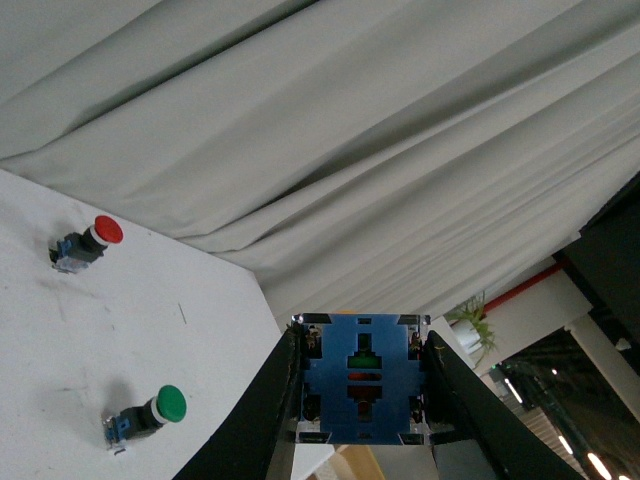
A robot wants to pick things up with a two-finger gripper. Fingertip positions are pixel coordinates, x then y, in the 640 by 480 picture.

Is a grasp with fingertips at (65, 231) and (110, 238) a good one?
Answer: Yes

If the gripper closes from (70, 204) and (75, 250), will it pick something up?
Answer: No

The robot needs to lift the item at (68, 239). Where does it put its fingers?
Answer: [[73, 221], [109, 260]]

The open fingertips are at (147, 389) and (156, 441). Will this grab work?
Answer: Yes

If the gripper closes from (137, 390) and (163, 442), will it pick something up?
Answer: Yes

